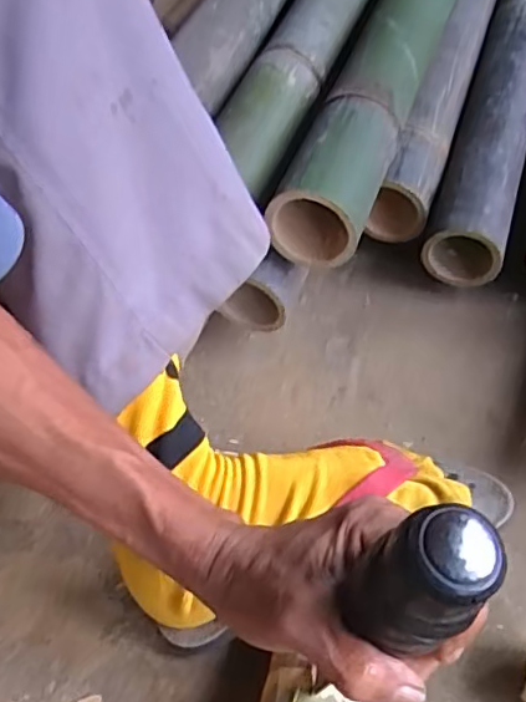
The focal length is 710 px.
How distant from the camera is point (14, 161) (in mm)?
330

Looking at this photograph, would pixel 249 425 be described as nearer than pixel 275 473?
No

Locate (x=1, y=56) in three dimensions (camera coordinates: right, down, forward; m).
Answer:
(-0.117, -0.132, 0.321)

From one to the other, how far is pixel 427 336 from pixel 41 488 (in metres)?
0.33

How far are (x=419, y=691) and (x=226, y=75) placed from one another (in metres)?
0.47

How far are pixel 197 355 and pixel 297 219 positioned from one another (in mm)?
158

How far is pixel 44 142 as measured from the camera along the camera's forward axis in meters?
0.33

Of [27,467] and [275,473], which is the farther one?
[275,473]

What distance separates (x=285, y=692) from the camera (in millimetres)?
380

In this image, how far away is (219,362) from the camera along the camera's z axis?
57.4 cm

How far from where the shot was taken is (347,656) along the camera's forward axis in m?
0.25

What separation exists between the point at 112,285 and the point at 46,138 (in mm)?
77

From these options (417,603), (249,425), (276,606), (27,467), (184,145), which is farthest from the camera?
(249,425)

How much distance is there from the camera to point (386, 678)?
24.9cm

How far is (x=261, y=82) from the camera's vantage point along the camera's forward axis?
55.0cm

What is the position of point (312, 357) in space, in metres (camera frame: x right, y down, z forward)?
(0.041, 0.005, 0.566)

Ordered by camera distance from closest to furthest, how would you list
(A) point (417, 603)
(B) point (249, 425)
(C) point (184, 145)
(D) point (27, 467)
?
(A) point (417, 603) → (D) point (27, 467) → (C) point (184, 145) → (B) point (249, 425)

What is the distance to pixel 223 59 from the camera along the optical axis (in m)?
0.57

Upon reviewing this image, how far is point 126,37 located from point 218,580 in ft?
0.87

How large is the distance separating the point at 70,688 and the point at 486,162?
1.590 ft

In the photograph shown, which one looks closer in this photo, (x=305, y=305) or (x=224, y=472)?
(x=224, y=472)

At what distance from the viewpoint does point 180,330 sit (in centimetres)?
39.3

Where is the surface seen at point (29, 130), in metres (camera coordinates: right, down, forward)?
(-0.107, -0.102, 0.330)
